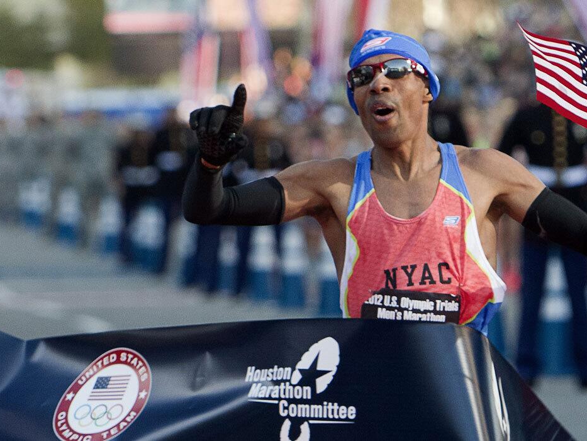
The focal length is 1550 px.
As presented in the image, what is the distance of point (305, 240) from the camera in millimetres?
19001

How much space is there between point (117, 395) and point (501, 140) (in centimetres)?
714

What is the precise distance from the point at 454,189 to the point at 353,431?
1068mm

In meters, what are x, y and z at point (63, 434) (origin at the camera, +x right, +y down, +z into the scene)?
(-0.66, 0.62, 4.48)

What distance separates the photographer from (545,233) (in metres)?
5.08

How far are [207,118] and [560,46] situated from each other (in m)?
1.38

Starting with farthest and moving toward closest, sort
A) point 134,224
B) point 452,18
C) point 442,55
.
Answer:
point 452,18
point 442,55
point 134,224

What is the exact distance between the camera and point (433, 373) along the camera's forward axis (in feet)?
13.8

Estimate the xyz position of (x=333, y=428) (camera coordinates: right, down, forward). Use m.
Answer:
(0.11, 0.57, 4.26)

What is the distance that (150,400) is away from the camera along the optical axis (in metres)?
4.48

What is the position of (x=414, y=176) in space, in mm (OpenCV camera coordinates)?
(398, -143, 5060)

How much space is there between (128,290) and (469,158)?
539 inches

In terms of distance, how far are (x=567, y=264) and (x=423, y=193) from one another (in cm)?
635

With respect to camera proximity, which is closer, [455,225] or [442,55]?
[455,225]

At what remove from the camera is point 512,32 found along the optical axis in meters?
31.6

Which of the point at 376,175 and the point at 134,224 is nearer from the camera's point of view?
the point at 376,175

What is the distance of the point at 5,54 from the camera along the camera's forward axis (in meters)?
65.0

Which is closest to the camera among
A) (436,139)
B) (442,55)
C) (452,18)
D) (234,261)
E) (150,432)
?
(150,432)

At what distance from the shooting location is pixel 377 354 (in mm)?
4305

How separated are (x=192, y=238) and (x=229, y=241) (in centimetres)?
60

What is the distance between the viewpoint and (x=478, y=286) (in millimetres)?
4900

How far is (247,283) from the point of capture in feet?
59.0

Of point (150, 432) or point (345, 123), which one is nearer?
point (150, 432)
